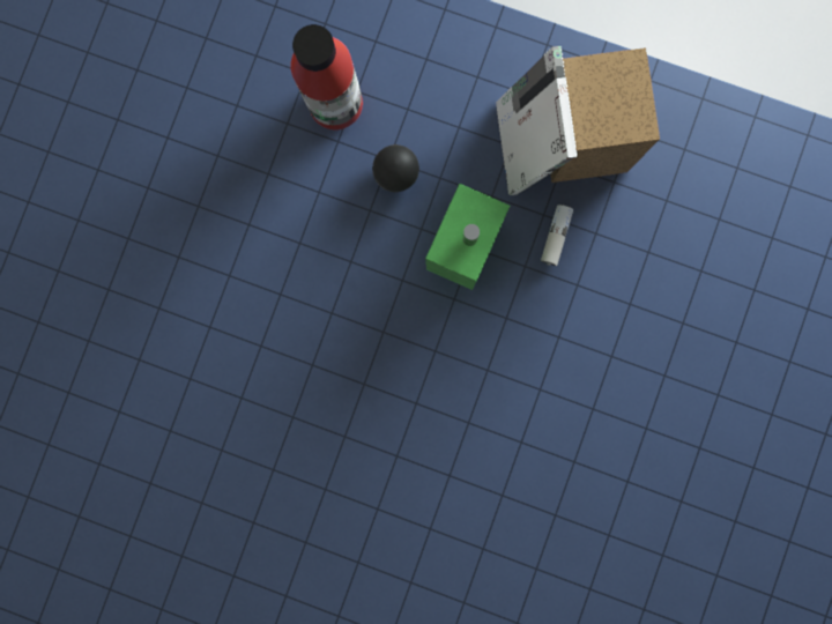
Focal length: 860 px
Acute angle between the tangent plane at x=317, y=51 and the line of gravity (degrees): 90°
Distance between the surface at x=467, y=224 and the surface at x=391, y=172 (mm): 87 millimeters
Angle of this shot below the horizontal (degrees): 86°
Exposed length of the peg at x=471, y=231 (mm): 33 millimeters
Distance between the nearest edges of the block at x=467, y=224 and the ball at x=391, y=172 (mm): 38 millimeters
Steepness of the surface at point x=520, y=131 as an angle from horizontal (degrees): 74°
